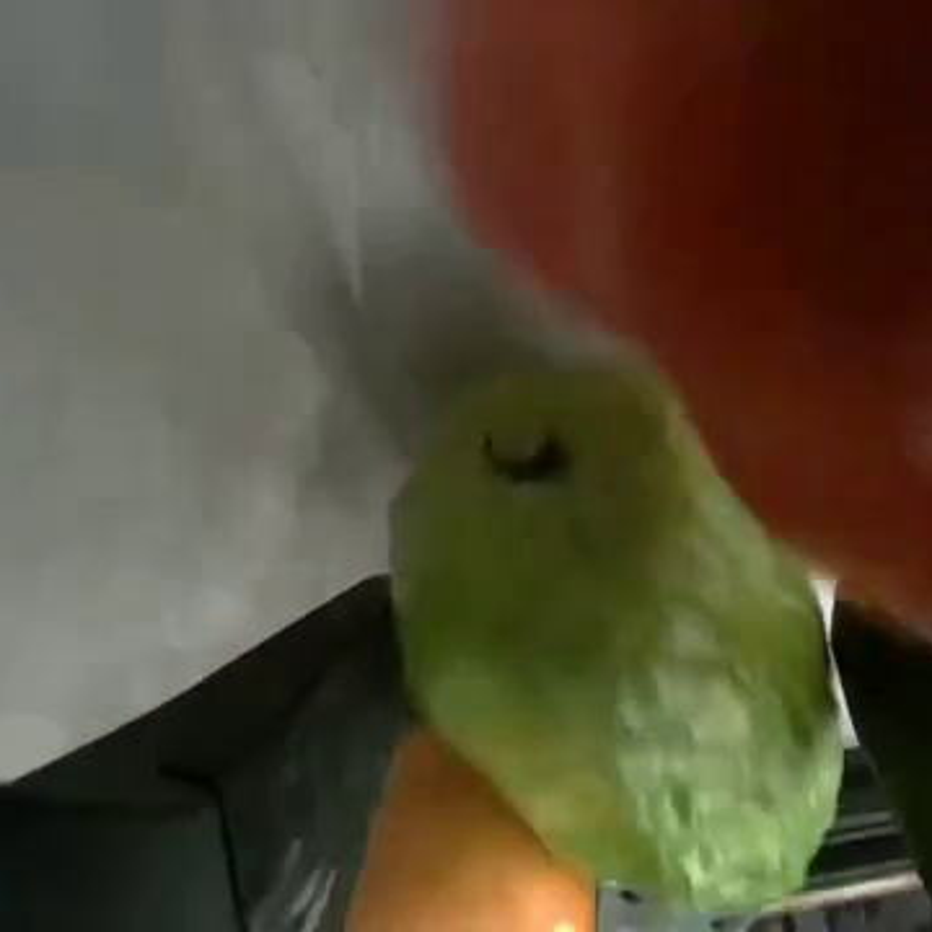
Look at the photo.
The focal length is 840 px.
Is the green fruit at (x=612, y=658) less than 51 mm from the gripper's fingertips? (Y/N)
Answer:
Y.
